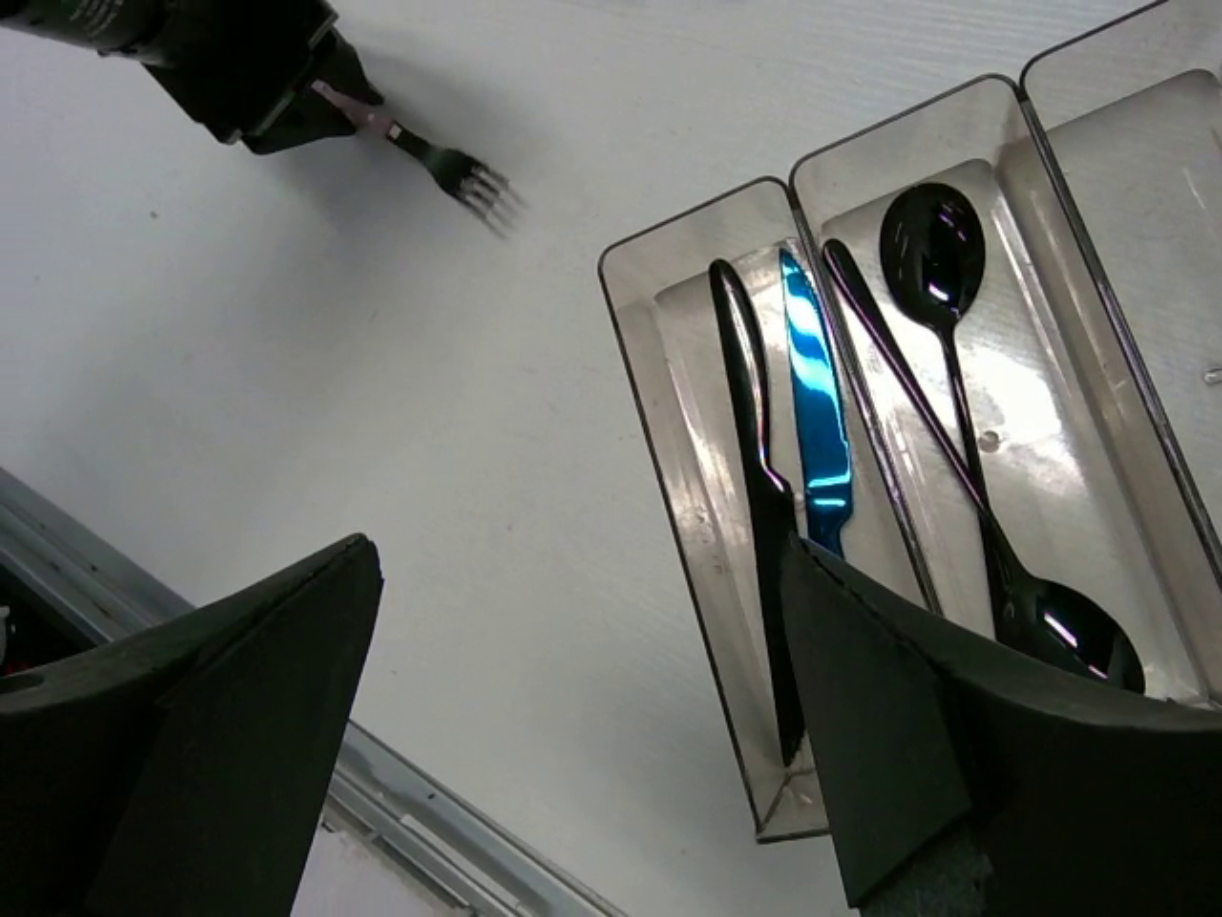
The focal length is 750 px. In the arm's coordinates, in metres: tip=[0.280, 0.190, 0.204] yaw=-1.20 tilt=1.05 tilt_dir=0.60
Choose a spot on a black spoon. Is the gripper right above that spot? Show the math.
Black spoon: at (1054, 625)
Going straight down, the gripper lands at: (761, 554)
Offset right in the picture ≈ 0.109 m
Offset up in the picture ≈ -0.026 m
Picture right, in the arm's axes = (cos(yaw), sin(yaw)) = (cos(-1.20), sin(-1.20)) = (0.362, -0.932)
Picture up, in the arm's axes = (-sin(yaw), cos(yaw)) = (0.932, 0.362)
Move = offset right × picture right + offset up × picture up = 0.109 × (0.362, -0.932) + (-0.026) × (0.932, 0.362) = (0.015, -0.111) m
New position = tip + move = (0.280, 0.190) + (0.015, -0.111) = (0.295, 0.079) m
Distance to move = √(0.015² + (-0.111)²) = 0.112 m
Lined up (within 0.02 m)? 0.112 ≥ 0.02, so no
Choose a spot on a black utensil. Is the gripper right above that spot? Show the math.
Black utensil: at (770, 497)
Going straight down, the gripper lands at: (761, 554)
Offset right in the picture ≈ 0.004 m
Offset up in the picture ≈ 0.024 m
Picture right, in the arm's axes = (cos(yaw), sin(yaw)) = (cos(-1.20), sin(-1.20)) = (0.362, -0.932)
Picture up, in the arm's axes = (-sin(yaw), cos(yaw)) = (0.932, 0.362)
Move = offset right × picture right + offset up × picture up = 0.004 × (0.362, -0.932) + 0.024 × (0.932, 0.362) = (0.024, 0.005) m
New position = tip + move = (0.280, 0.190) + (0.024, 0.005) = (0.304, 0.195) m
Distance to move = √(0.024² + 0.005²) = 0.025 m
Lined up (within 0.02 m)? 0.025 ≥ 0.02, so no
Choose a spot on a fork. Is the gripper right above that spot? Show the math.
Fork: at (478, 186)
Going straight down, the gripper lands at: (761, 554)
Offset right in the picture ≈ -0.144 m
Offset up in the picture ≈ 0.191 m
Picture right, in the arm's axes = (cos(yaw), sin(yaw)) = (cos(-1.20), sin(-1.20)) = (0.362, -0.932)
Picture up, in the arm's axes = (-sin(yaw), cos(yaw)) = (0.932, 0.362)
Move = offset right × picture right + offset up × picture up = -0.144 × (0.362, -0.932) + 0.191 × (0.932, 0.362) = (0.126, 0.203) m
New position = tip + move = (0.280, 0.190) + (0.126, 0.203) = (0.406, 0.393) m
Distance to move = √(0.126² + 0.203²) = 0.239 m
Lined up (within 0.02 m)? 0.239 ≥ 0.02, so no
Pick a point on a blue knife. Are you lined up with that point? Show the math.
Blue knife: at (812, 367)
Going straight down, the gripper lands at: (761, 554)
Offset right in the picture ≈ 0.024 m
Offset up in the picture ≈ 0.079 m
Picture right, in the arm's axes = (cos(yaw), sin(yaw)) = (cos(-1.20), sin(-1.20)) = (0.362, -0.932)
Picture up, in the arm's axes = (-sin(yaw), cos(yaw)) = (0.932, 0.362)
Move = offset right × picture right + offset up × picture up = 0.024 × (0.362, -0.932) + 0.079 × (0.932, 0.362) = (0.082, 0.006) m
New position = tip + move = (0.280, 0.190) + (0.082, 0.006) = (0.362, 0.196) m
Distance to move = √(0.082² + 0.006²) = 0.082 m
Lined up (within 0.02 m)? 0.082 ≥ 0.02, so no
